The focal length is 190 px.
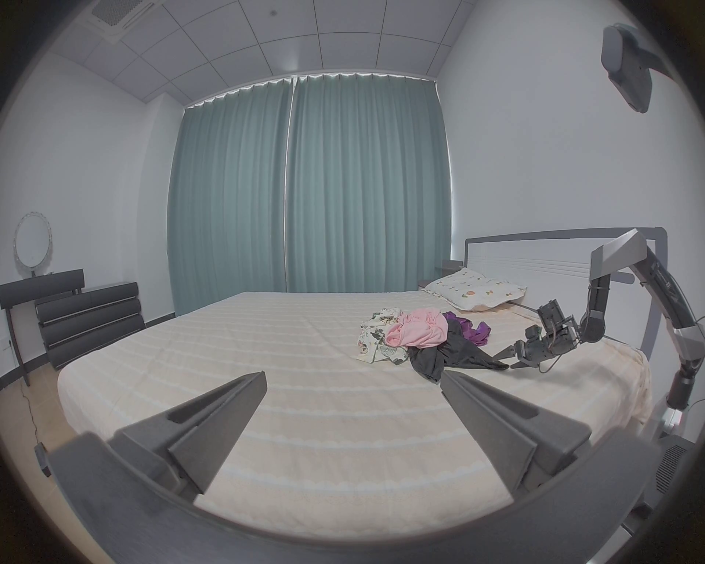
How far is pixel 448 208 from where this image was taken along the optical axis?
1773mm

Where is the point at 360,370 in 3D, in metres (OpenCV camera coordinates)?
(0.022, 0.240, 0.489)

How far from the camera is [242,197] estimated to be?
1742 millimetres

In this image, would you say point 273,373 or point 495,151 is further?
point 495,151

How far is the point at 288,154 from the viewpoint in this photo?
1674 millimetres

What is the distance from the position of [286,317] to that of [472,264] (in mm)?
1457

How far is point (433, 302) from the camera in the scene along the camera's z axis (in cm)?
116.8

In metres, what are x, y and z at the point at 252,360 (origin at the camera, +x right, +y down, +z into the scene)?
(-0.303, 0.239, 0.515)

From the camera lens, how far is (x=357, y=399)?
1.247 feet

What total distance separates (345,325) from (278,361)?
35.1 cm

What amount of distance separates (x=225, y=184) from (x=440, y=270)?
98.27 inches

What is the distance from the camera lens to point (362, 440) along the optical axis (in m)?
0.270

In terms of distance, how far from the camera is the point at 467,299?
969mm

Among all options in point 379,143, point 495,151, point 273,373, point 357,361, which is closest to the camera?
point 273,373

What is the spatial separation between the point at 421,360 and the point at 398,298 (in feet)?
2.751

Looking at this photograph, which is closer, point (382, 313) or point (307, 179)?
point (382, 313)

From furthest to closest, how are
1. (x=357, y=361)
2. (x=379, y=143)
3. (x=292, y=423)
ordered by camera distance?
(x=379, y=143) > (x=357, y=361) > (x=292, y=423)

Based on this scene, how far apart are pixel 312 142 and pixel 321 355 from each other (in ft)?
6.606

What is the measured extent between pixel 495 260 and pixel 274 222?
1.946 meters

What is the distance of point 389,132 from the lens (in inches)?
65.14

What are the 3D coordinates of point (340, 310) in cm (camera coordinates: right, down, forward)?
(-6.5, 15.9, 103.8)

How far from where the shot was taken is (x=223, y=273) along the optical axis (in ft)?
6.141

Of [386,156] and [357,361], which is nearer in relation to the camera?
[357,361]
